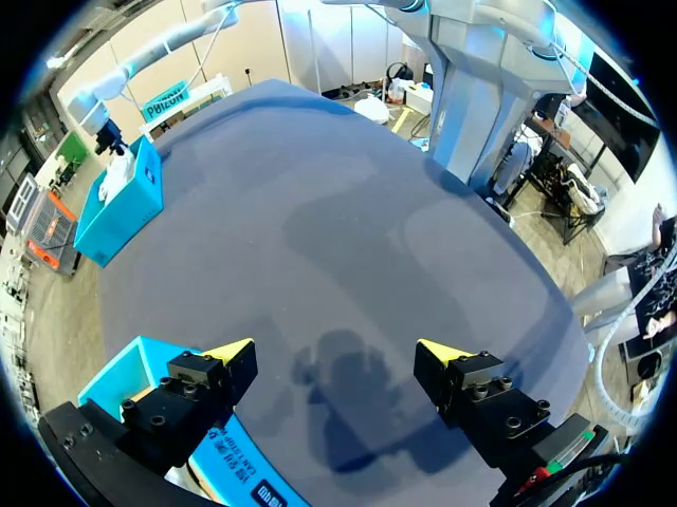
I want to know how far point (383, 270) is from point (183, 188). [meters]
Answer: 0.561
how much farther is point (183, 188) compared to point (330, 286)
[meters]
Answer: 0.140
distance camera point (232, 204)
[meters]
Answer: 0.446
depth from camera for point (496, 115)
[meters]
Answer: 0.475
